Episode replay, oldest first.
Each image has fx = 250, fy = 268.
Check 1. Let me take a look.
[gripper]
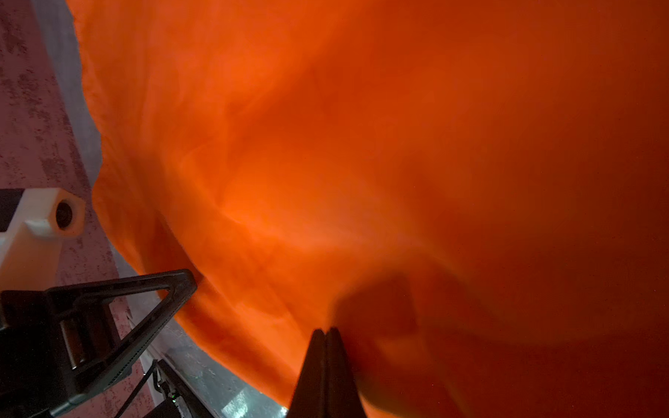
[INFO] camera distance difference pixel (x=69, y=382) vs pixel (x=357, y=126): 66 millimetres
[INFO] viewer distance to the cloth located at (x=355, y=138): 70 millimetres
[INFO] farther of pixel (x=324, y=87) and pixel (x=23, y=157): Pixel (x=23, y=157)
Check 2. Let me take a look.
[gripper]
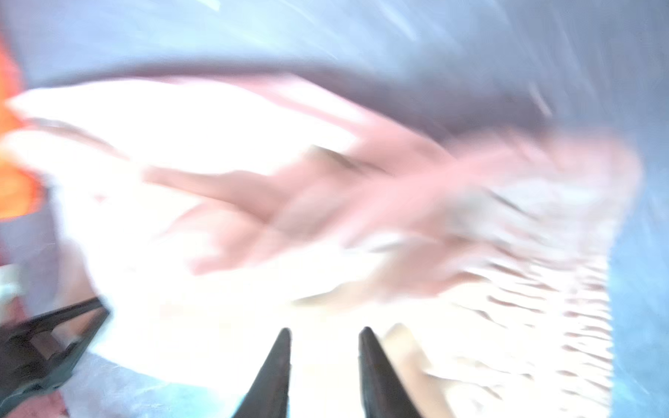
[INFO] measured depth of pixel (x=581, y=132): 128 millimetres
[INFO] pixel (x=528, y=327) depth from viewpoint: 151 millimetres
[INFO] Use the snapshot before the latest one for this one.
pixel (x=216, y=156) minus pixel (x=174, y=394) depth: -253 millimetres
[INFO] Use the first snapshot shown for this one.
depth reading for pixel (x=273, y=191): 90 millimetres
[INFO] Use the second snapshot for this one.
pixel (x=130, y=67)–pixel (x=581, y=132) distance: 353 millimetres
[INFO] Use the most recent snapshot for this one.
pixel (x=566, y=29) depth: 121 millimetres
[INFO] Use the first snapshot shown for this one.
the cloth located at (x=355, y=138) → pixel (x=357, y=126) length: 3 millimetres
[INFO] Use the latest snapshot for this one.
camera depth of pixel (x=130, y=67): 234 millimetres
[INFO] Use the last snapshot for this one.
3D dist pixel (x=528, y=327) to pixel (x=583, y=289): 33 millimetres
